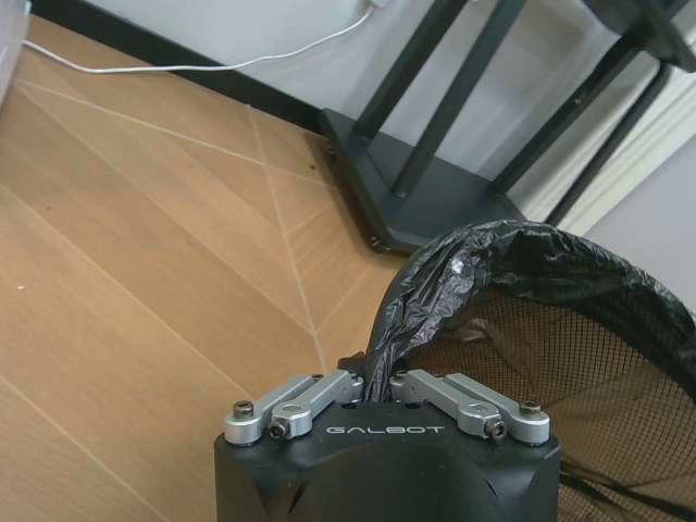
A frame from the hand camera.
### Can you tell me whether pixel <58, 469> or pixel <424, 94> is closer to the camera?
pixel <58, 469>

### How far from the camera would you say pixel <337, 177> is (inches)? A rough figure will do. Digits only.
38

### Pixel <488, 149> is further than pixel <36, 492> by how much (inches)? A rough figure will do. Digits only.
39

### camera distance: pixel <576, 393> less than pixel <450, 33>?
yes

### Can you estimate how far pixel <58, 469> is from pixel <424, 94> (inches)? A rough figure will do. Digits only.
41

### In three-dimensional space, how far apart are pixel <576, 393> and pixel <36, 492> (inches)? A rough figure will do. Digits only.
15

